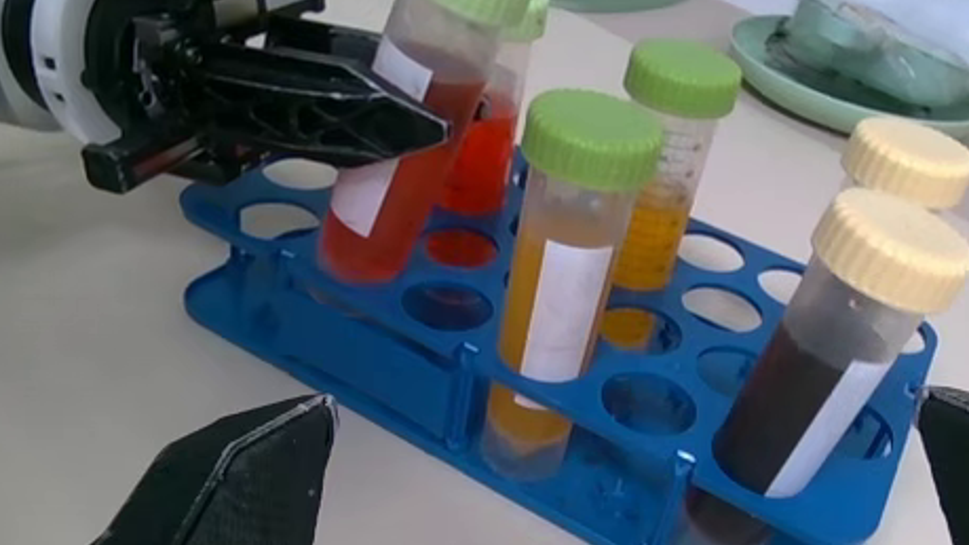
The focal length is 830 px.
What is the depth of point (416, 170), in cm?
24.4
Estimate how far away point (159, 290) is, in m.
0.31
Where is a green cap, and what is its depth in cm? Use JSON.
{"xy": [594, 140], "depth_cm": 20.0}
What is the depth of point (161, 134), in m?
0.23
